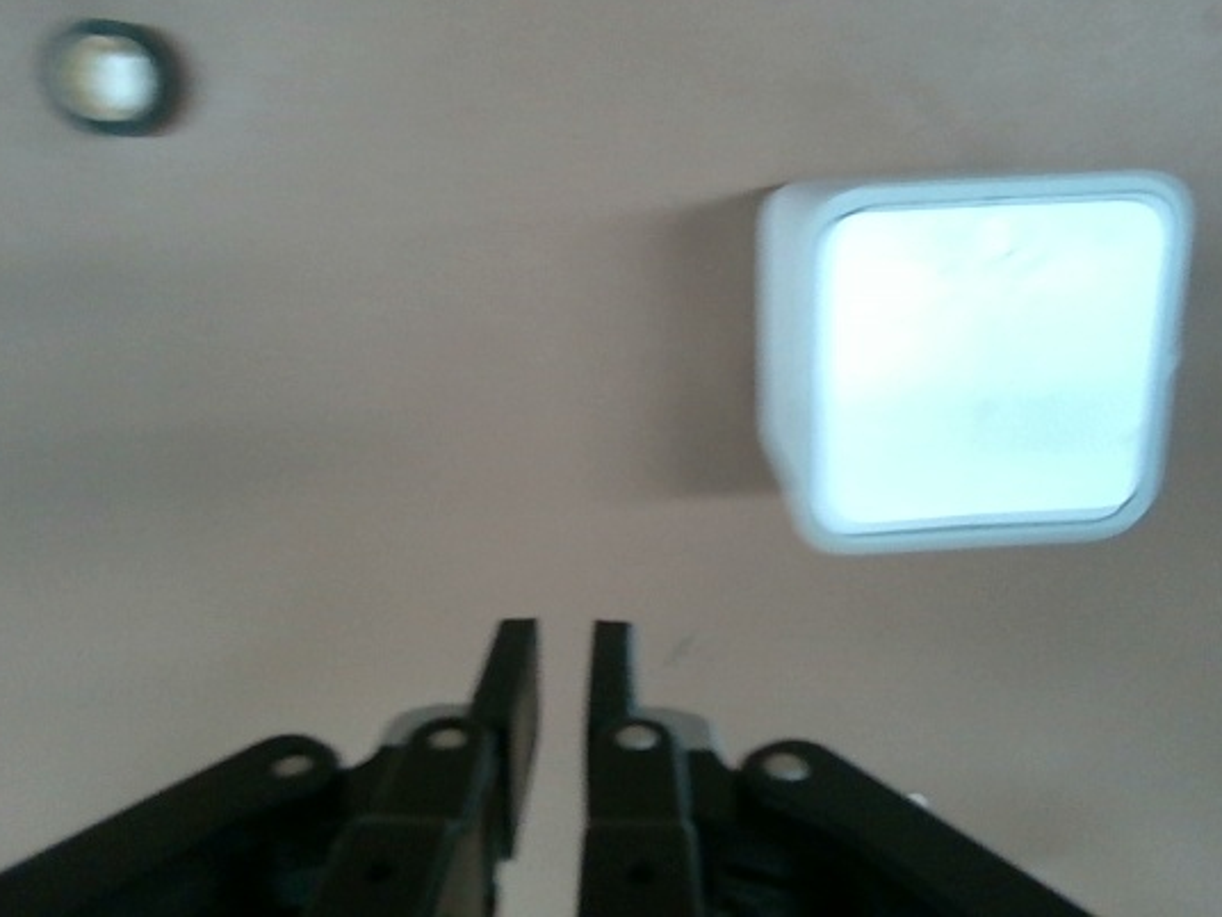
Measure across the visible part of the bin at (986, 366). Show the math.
Real size ≈ 14.4 cm
Edges: (970, 181), (981, 543)
Size in the image = √((981 - 970)² + (543 - 181)²) = 362 px
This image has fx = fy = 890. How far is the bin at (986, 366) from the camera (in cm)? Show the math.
Depth = focal length · real size / size in the image = 890 · 14.4 / 362 = 35.4 cm
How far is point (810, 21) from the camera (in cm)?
41.6
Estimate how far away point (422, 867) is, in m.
0.086
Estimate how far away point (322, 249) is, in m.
0.443
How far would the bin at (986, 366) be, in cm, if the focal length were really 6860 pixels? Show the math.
Depth = focal length · real size / size in the image = 6860 · 14.4 / 362 = 272.9 cm
